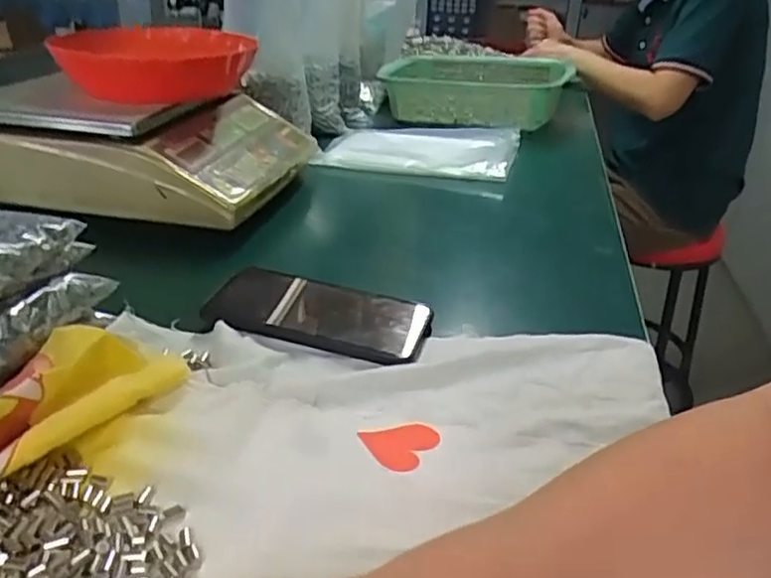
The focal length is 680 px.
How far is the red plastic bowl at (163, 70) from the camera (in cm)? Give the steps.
Edges: (46, 49), (257, 49)
Actual span: about 22.0 cm
Apparent span = 257 - 46 = 211 px
Distance = focal length * actual span / apparent span = 680 * 22.0 / 211 = 70.9 cm
